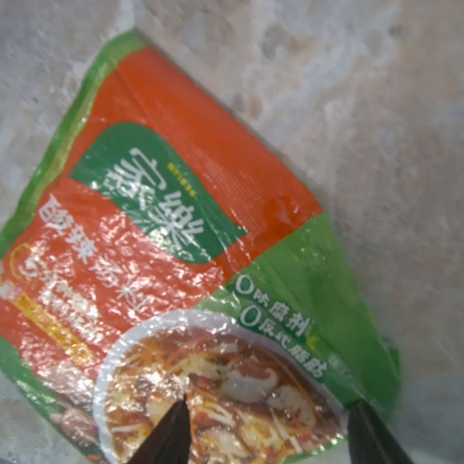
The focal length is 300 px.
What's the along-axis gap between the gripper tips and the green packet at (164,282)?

~0.014 metres

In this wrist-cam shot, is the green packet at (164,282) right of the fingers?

no

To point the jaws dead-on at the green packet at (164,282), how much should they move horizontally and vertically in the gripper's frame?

left: 0.030 metres; up: 0.039 metres

